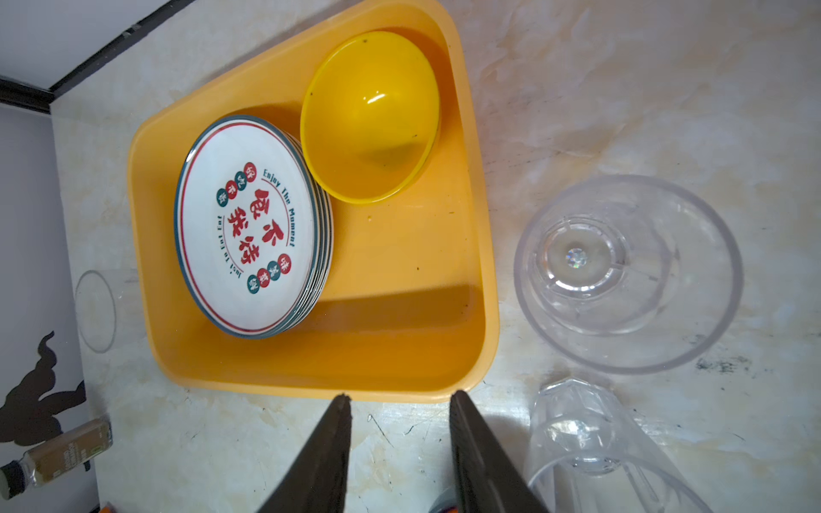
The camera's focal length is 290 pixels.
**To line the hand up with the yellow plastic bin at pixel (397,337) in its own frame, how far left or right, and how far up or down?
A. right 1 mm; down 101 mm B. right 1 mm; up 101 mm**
A

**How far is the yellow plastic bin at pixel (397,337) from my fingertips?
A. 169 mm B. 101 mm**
A

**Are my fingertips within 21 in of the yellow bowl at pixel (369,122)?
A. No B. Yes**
B

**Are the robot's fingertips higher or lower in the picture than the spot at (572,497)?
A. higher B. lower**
A

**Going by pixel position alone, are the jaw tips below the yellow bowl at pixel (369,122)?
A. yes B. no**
A

